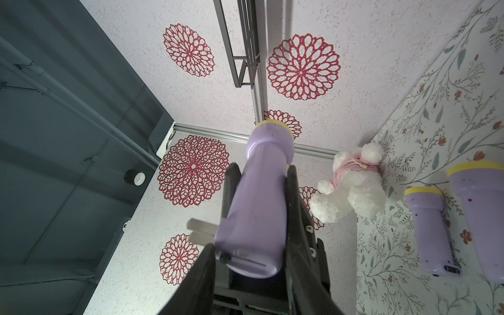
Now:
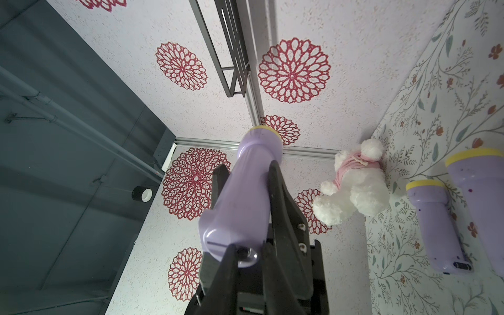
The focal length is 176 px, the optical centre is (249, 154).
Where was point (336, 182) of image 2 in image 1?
[334, 182]
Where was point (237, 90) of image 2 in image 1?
[246, 81]
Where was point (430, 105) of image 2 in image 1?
[435, 116]
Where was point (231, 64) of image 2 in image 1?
[242, 54]
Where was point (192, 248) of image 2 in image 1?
[185, 234]
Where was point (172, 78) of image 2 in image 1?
[178, 61]
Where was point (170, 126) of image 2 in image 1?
[170, 111]
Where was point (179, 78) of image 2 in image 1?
[185, 62]
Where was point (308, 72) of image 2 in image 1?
[317, 70]
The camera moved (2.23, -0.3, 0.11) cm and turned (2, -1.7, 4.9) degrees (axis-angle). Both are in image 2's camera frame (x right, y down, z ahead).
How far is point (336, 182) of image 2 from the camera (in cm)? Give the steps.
In image 1: (334, 182)
Lens distortion: small
Corrected for the turn = (334, 182) rotated by (-2, 1.7, -4.9) degrees = (343, 181)
Shift in x = 343 - 336 = 7 px, too small to triangulate
Depth by eye ≈ 57.8 cm
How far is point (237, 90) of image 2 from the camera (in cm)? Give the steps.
In image 1: (246, 81)
Lens distortion: small
Corrected for the turn = (246, 81) rotated by (-2, 1.7, -4.9) degrees = (245, 88)
Shift in x = 245 - 237 = 8 px, too small to triangulate
Depth by eye ≈ 51.7 cm
